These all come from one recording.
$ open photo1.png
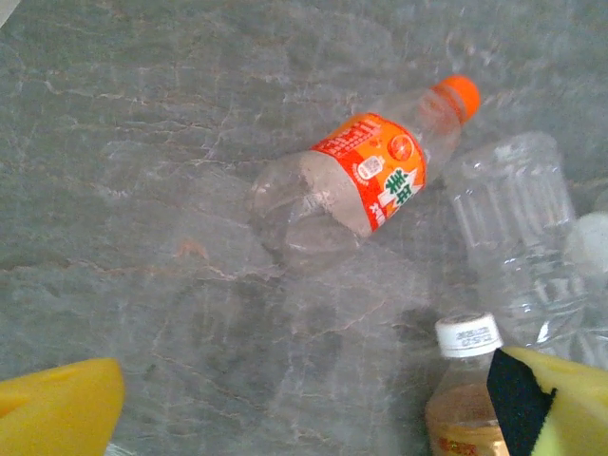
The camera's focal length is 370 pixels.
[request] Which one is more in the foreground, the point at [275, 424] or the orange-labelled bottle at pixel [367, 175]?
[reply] the orange-labelled bottle at pixel [367, 175]
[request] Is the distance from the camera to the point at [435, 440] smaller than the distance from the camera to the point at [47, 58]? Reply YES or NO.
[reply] YES
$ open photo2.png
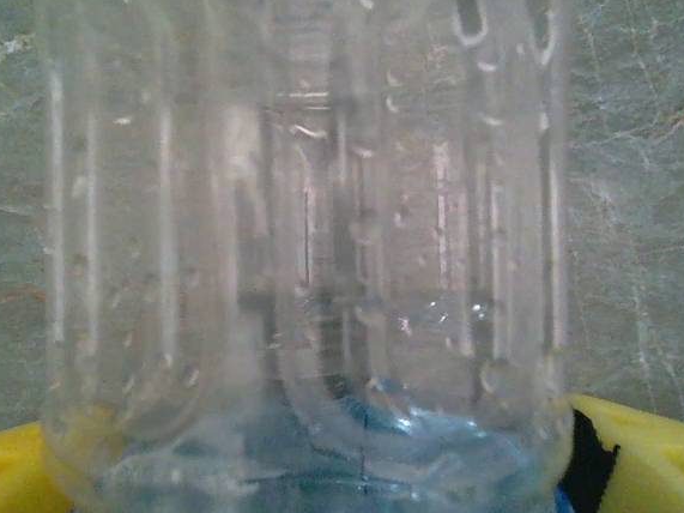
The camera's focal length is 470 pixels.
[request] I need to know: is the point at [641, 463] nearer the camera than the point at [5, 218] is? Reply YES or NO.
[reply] YES
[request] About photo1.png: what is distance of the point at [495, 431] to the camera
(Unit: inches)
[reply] 6.5 inches
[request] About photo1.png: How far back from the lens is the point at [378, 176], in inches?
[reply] 7.3 inches
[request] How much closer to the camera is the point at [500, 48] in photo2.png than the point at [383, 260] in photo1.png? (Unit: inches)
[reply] 5.6 inches
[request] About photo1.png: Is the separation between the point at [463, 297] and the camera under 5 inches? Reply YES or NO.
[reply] NO
